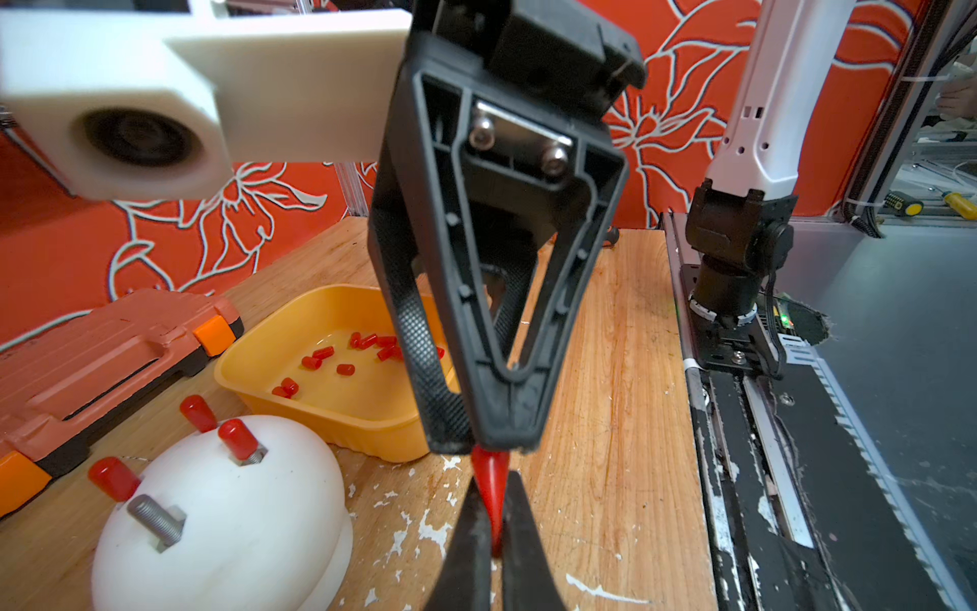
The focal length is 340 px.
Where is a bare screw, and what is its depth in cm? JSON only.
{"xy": [144, 507], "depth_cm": 14.9}
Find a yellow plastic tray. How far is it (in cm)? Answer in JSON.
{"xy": [381, 434], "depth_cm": 26.2}
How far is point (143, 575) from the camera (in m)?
0.153
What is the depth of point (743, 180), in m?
0.318
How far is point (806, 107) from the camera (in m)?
0.286
